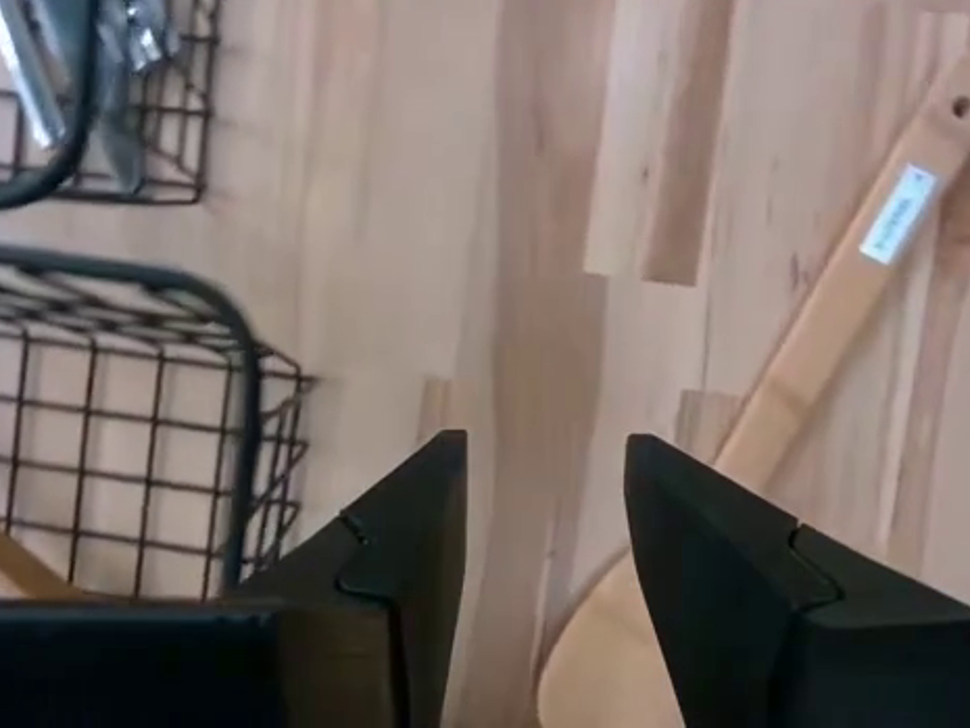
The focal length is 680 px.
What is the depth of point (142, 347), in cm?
27.1
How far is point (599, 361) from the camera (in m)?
0.265
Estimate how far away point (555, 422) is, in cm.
26.6
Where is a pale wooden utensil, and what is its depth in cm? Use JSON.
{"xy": [603, 687], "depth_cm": 26.6}
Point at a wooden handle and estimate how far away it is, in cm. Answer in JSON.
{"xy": [943, 134], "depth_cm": 25.4}
